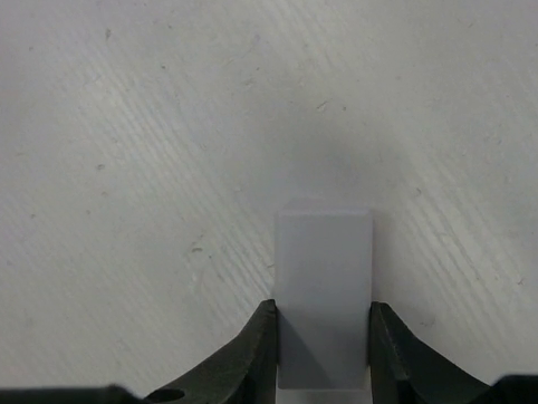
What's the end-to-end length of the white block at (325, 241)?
58 millimeters.
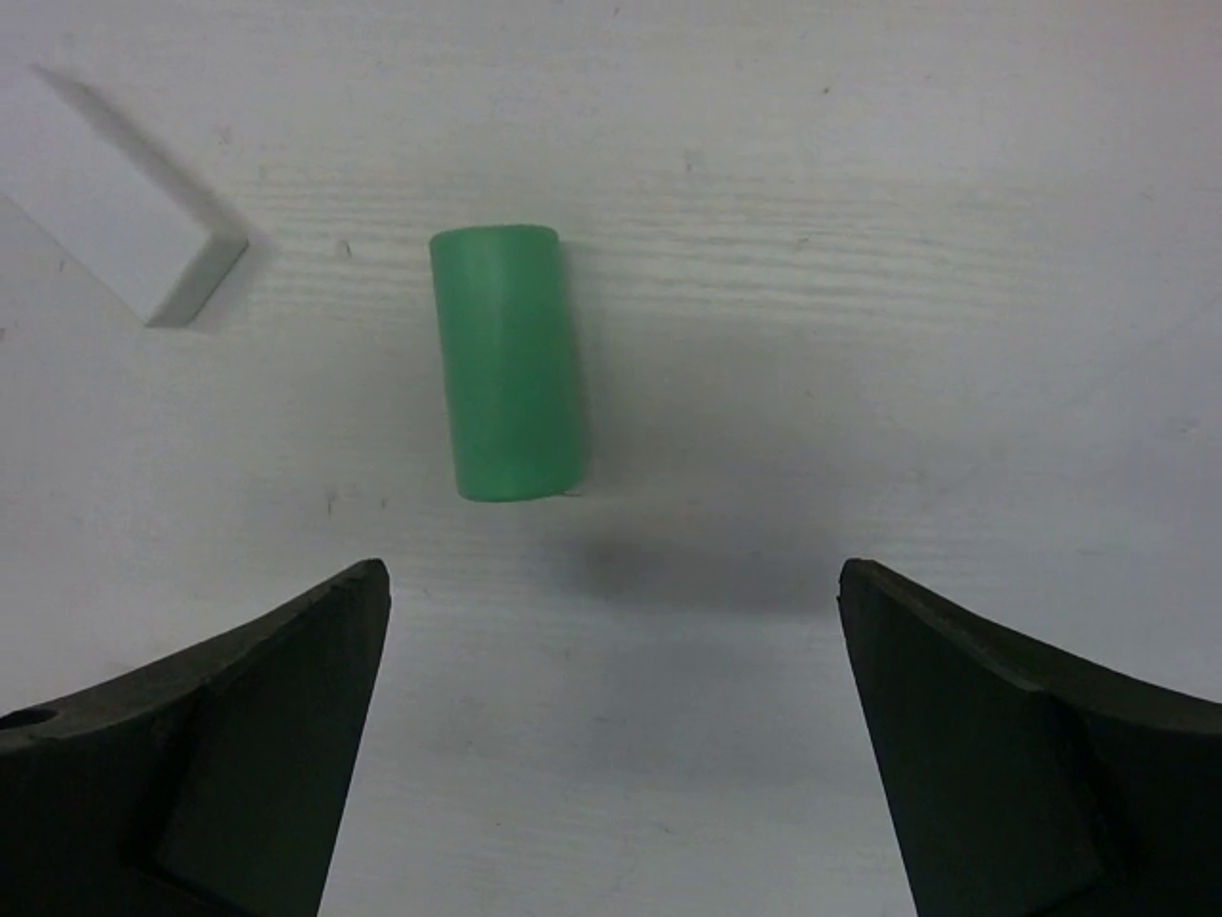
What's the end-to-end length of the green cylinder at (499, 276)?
59 millimeters.
